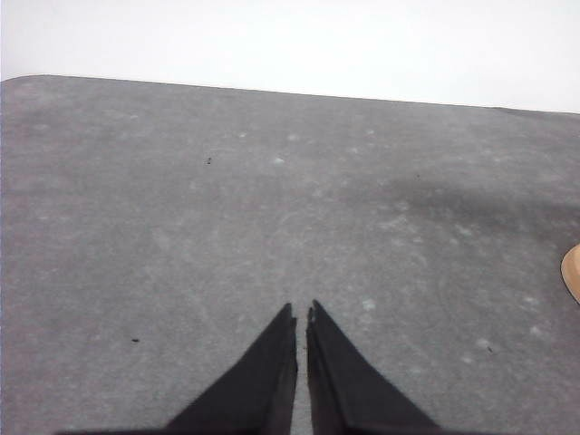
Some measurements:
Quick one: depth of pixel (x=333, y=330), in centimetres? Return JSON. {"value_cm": 10.8}
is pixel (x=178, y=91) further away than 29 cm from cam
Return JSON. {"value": true}
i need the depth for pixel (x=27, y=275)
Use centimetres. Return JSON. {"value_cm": 28.7}
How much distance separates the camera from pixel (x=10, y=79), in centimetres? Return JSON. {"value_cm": 64.4}
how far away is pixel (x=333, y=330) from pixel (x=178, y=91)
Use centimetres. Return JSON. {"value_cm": 62.8}
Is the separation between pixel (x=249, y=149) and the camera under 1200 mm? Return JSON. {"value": true}
